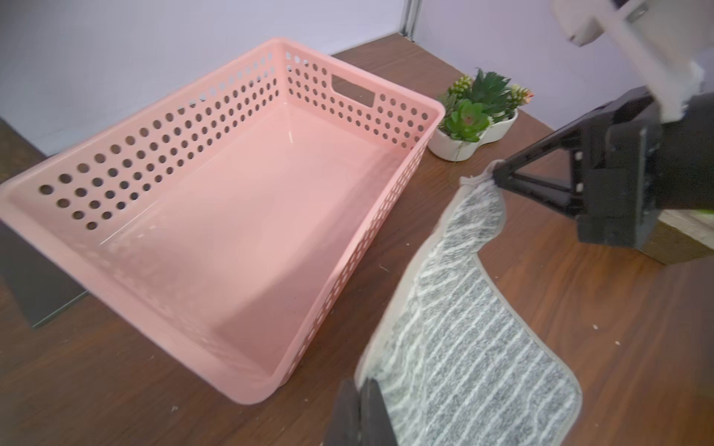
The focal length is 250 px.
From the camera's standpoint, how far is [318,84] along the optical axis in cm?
34.8

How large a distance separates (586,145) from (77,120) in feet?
1.733

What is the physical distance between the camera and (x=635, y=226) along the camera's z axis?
136mm

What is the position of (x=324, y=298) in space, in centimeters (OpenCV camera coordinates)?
(-2.3, 4.6, 18.1)

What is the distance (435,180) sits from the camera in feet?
1.129

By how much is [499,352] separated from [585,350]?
88mm

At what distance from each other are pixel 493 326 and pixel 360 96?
1.131ft

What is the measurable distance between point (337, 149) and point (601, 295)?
357 mm

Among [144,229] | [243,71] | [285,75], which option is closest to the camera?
[144,229]

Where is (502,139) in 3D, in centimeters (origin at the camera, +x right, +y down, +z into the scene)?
(23.5, -13.6, 39.9)

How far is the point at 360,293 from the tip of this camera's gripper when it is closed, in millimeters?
162

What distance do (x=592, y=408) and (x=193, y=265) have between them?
40.2 centimetres

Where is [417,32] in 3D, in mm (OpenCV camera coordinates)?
(162, -485, 653)

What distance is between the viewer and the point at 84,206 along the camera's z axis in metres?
0.236

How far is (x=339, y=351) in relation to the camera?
23.2cm

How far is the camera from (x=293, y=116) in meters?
0.383

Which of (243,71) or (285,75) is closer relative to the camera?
(243,71)

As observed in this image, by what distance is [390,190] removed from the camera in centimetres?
23.2

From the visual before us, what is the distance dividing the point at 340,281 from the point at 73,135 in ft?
1.324

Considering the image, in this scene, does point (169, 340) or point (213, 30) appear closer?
point (169, 340)

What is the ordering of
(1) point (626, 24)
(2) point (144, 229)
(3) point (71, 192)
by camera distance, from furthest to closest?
1. (2) point (144, 229)
2. (3) point (71, 192)
3. (1) point (626, 24)

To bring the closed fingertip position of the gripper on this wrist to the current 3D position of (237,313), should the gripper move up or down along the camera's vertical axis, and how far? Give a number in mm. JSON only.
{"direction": "down", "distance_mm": 26}

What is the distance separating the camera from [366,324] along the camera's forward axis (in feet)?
0.801

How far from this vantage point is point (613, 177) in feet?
0.445

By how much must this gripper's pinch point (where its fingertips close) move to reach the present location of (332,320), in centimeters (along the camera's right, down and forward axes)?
(-2.3, 3.2, 14.8)

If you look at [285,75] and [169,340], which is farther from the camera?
[285,75]

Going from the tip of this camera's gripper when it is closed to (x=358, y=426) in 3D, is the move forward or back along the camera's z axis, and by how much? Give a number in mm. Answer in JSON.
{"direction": "back", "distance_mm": 26}
